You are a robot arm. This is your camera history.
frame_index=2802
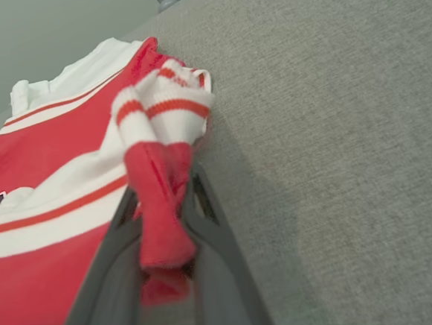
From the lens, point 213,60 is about 0.23 m away.
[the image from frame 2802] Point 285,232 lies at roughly 0.15 m from the camera.
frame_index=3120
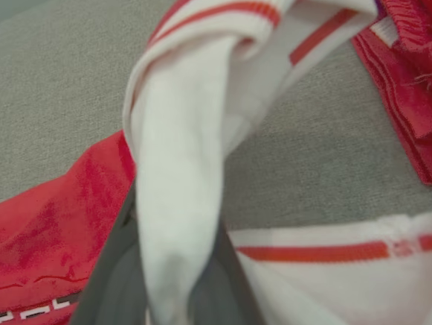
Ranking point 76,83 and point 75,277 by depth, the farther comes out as point 76,83.
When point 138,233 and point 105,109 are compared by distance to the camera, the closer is point 138,233.
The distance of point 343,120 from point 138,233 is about 0.17 m.
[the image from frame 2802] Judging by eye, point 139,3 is 0.59 m from the camera.
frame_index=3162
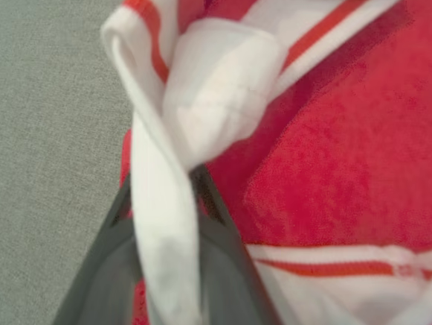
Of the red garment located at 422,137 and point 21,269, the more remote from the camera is point 21,269.
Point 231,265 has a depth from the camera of 0.07 m.
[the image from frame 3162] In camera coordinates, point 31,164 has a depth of 0.23 m.
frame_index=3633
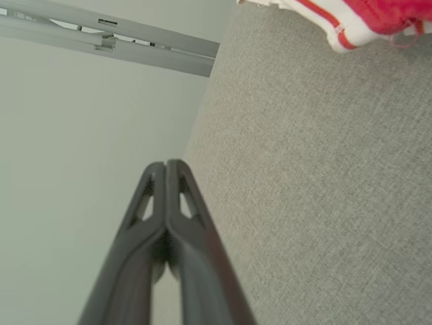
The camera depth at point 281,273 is 0.25 m.
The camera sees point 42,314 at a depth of 1.01 m.
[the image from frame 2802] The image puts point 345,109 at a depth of 0.17 m.
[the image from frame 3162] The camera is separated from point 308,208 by 0.13 m.
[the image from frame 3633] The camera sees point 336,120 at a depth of 0.22 m.
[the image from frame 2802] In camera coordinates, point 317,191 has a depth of 0.16 m.
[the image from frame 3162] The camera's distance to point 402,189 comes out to 0.12 m.
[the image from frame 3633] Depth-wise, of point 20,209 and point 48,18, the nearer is point 48,18.
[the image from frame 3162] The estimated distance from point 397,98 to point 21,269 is 0.21 m.
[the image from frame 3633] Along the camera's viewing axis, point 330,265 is 0.21 m out.
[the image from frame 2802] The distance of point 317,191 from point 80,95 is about 0.19 m.
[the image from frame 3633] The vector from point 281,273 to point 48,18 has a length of 0.61 m.
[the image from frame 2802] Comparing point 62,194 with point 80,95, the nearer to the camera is point 62,194.
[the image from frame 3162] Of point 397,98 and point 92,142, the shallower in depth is point 397,98.
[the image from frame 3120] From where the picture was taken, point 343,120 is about 0.21 m away.
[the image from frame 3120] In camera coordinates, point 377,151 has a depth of 0.20 m.
